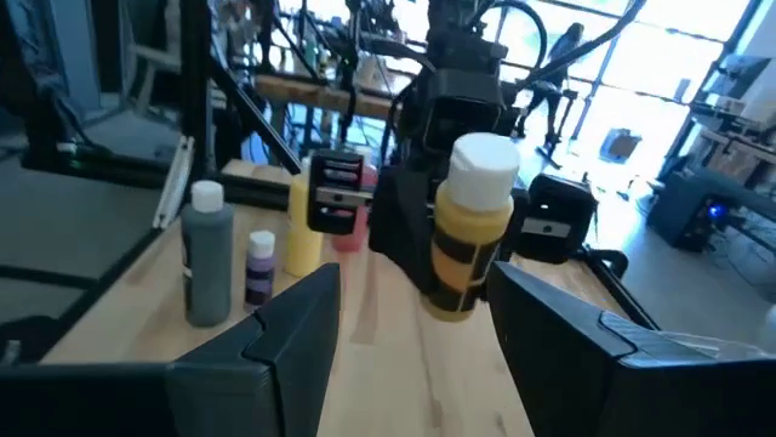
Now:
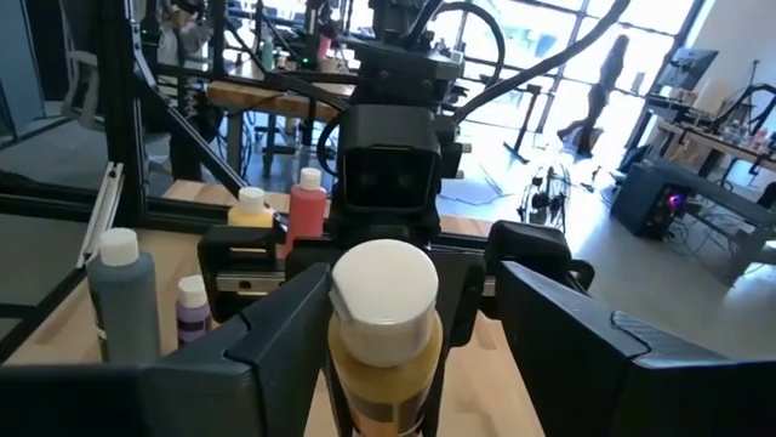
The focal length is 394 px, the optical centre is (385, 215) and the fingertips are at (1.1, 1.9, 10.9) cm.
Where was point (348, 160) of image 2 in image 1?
[435, 107]
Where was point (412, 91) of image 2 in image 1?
[471, 66]
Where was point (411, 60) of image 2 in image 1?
[471, 40]
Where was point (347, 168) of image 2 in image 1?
[433, 113]
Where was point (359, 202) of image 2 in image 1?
[435, 144]
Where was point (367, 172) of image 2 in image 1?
[447, 120]
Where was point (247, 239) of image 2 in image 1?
[346, 158]
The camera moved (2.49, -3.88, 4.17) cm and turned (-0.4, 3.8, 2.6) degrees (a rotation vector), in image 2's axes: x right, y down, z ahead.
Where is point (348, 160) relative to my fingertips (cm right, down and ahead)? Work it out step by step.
In image 1: (435, 107)
Lens distortion: small
Corrected for the turn = (435, 107) rotated by (0.4, -3.8, -2.6) degrees = (404, 103)
Shift in y = 103 − 160 = -57 px
Pixels from centre = 103 − 215 = -112 px
Depth = (focal length × move down − pixels from centre × move ahead) ÷ shift = (394 × (-3.88) − (-112) × 4.17) ÷ (-57) = (-1528.72 − (-467.04)) ÷ (-57) = -1061.68 ÷ (-57) = 18.6 cm
Right of the camera = (x − centre x) × depth ÷ focal length = (348 − 385) × 18.6 ÷ 394 = -1.7 cm
Down from the camera = (y − centre y) × depth ÷ focal length = (160 − 215) × 18.6 ÷ 394 = -2.6 cm
Offset = (right, down, depth) − fingertips = (-1.7, -2.6, 18.6) − (1.1, 1.9, 10.9) = (-2.8, -4.5, 7.7) cm
Between the fingers? no
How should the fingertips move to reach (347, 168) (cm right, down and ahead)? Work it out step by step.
In image 1: (433, 113)
Lens distortion: small
Corrected for the turn = (433, 113) rotated by (0.4, -3.8, -2.6) degrees = (402, 109)
Shift in y = 109 − 168 = -59 px
Pixels from centre = 109 − 215 = -106 px
Depth = (focal length × move down − pixels from centre × move ahead) ÷ shift = (394 × (-3.88) − (-106) × 4.17) ÷ (-59) = (-1528.72 − (-442.02)) ÷ (-59) = -1086.7 ÷ (-59) = 18.4 cm
Right of the camera = (x − centre x) × depth ÷ focal length = (347 − 385) × 18.4 ÷ 394 = -1.8 cm
Down from the camera = (y − centre y) × depth ÷ focal length = (168 − 215) × 18.4 ÷ 394 = -2.2 cm
Offset = (right, down, depth) − fingertips = (-1.8, -2.2, 18.4) − (1.1, 1.9, 10.9) = (-2.9, -4.1, 7.5) cm
Between the fingers? no
